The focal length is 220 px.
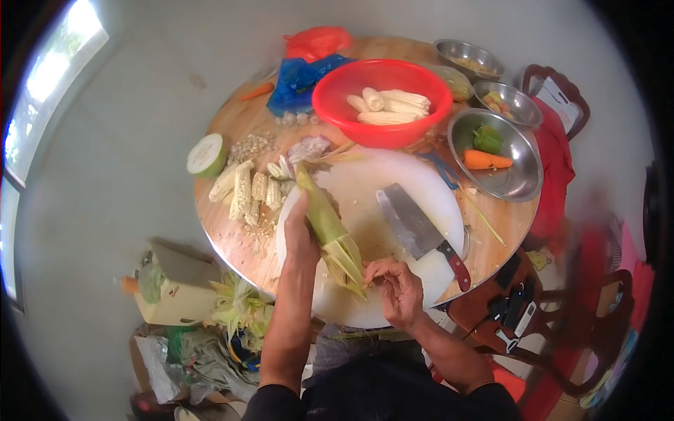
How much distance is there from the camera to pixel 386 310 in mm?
289

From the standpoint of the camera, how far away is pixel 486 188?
45.5 centimetres

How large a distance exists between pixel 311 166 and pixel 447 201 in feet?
1.02

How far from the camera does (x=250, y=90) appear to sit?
80.9cm

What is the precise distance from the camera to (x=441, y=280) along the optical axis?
380 millimetres

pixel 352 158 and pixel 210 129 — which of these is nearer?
pixel 352 158

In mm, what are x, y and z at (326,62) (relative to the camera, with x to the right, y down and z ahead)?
(-11, -588, 683)

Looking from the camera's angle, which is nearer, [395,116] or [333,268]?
[333,268]

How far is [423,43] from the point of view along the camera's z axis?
701mm

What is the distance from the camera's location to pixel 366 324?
0.38 meters

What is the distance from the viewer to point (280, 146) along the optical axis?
0.64 metres

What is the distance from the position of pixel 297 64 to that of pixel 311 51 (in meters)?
0.31

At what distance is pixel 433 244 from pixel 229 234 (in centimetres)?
52.1

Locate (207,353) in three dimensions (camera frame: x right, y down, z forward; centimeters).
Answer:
(-62.3, 70.4, 79.9)

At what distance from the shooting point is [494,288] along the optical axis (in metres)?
0.60

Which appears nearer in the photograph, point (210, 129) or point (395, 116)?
point (395, 116)

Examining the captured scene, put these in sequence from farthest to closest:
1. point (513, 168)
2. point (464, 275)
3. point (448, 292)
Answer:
point (513, 168)
point (448, 292)
point (464, 275)

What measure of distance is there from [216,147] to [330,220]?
476 millimetres

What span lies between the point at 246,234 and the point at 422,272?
44.3 cm

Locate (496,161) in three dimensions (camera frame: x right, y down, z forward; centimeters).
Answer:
(45.8, -14.7, 45.1)

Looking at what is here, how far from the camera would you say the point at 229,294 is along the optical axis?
89.2 centimetres

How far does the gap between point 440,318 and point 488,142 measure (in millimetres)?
912

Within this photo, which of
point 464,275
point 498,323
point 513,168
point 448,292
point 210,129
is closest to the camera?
point 464,275
